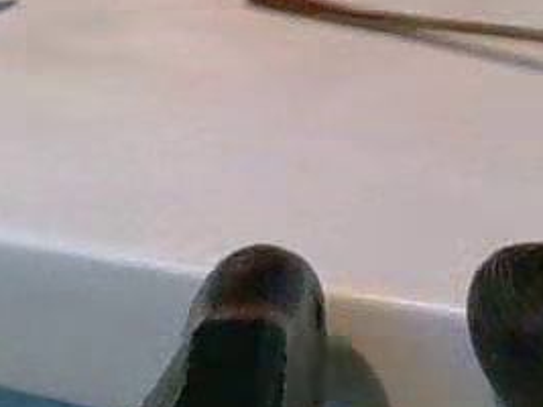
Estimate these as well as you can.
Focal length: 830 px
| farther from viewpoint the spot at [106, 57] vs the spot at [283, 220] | spot at [106, 57] |
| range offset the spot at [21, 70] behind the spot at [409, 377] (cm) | 10 |
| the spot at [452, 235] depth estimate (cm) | 13 |
